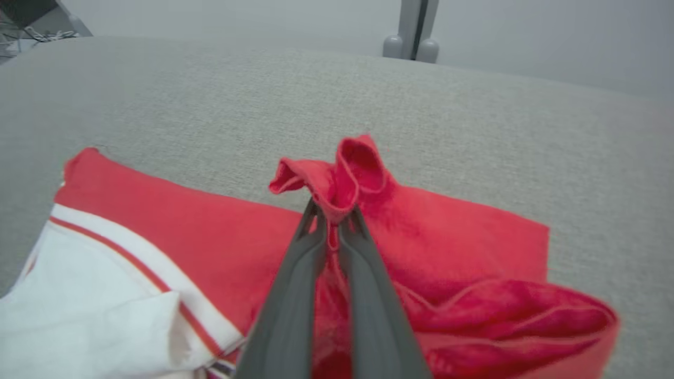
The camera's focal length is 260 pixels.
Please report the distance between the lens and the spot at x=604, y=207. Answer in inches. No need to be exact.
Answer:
Around 6 in.
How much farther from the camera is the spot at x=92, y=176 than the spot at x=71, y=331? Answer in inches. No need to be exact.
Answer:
Around 2 in.
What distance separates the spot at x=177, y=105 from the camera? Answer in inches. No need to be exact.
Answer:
Around 9 in.
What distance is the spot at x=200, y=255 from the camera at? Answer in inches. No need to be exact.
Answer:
Around 5 in.
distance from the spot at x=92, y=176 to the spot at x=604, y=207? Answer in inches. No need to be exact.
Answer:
Around 13 in.
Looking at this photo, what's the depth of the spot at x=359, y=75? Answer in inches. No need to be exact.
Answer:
Around 10 in.
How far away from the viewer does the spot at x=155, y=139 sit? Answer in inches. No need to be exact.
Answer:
Around 8 in.
